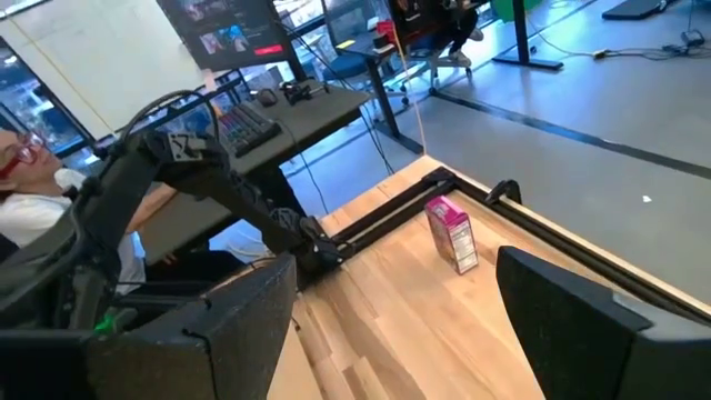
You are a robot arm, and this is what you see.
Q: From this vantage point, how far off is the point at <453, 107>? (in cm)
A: 316.2
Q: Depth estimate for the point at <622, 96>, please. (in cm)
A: 239.0
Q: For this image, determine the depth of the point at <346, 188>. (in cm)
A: 270.2
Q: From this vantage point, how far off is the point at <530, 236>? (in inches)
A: 25.7
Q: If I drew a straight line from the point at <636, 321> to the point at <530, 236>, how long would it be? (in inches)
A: 25.4
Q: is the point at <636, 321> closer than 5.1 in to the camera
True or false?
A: true
